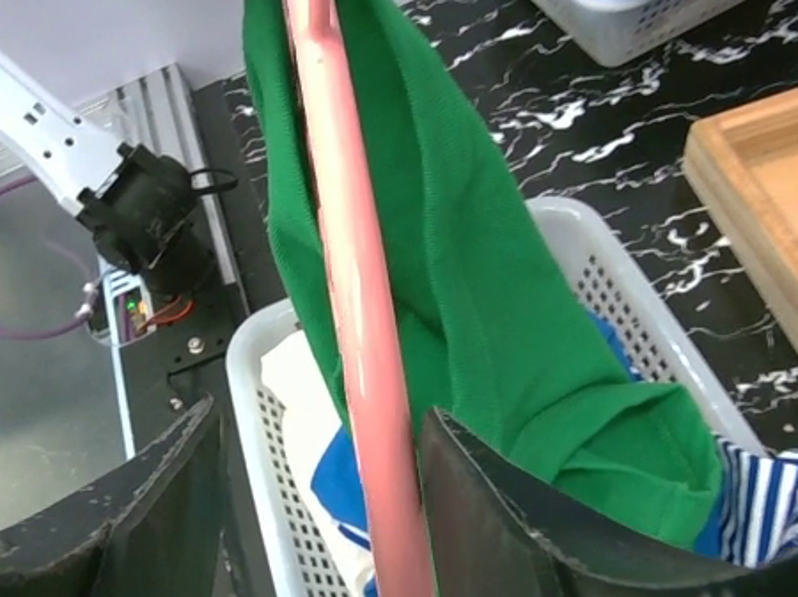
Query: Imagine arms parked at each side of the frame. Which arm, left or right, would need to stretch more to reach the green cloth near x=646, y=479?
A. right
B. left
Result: B
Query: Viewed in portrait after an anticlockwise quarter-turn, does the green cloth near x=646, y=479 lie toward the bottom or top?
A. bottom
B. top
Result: B
